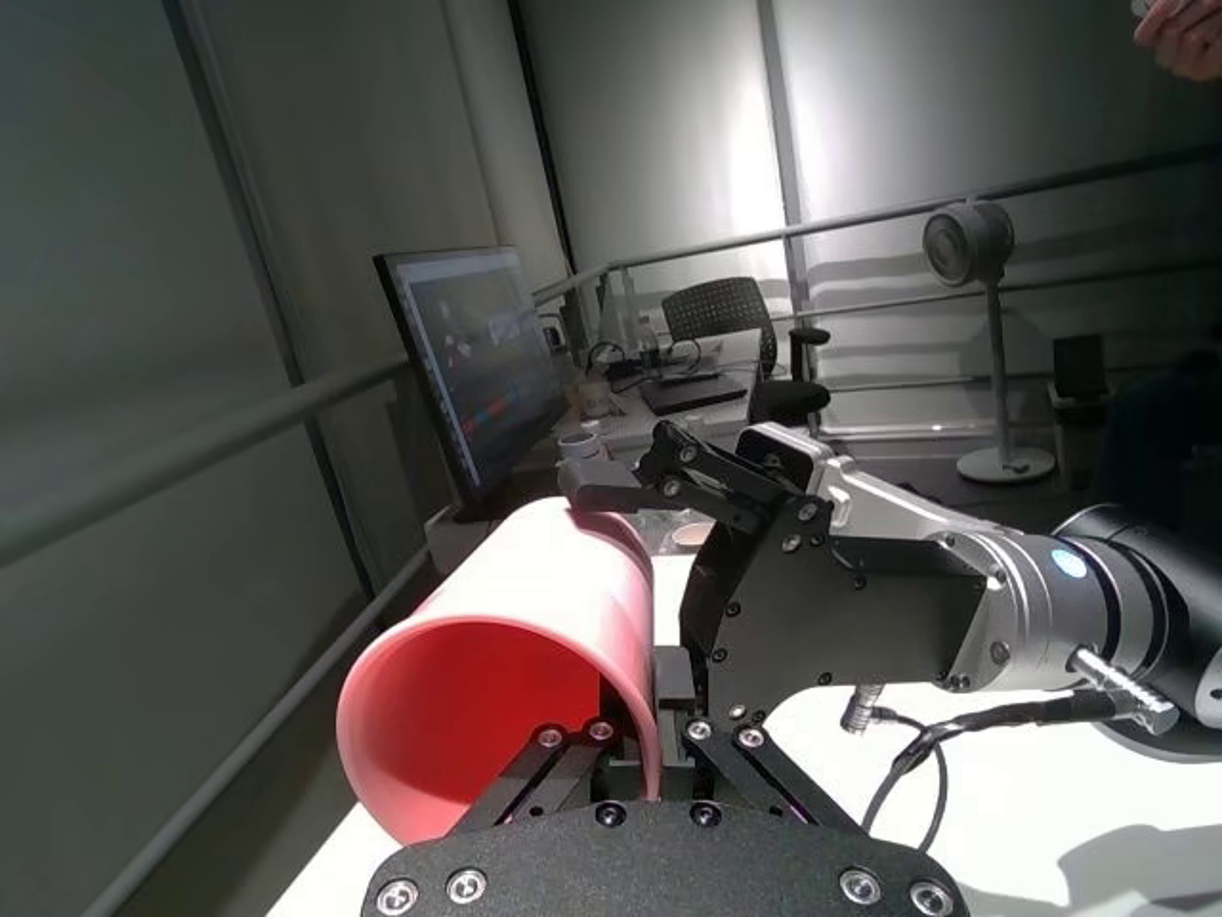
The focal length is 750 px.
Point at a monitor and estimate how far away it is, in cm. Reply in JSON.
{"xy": [461, 304], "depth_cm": 120.9}
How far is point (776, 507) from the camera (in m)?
0.221
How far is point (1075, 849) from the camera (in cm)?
39.1
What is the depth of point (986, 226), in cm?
239.3
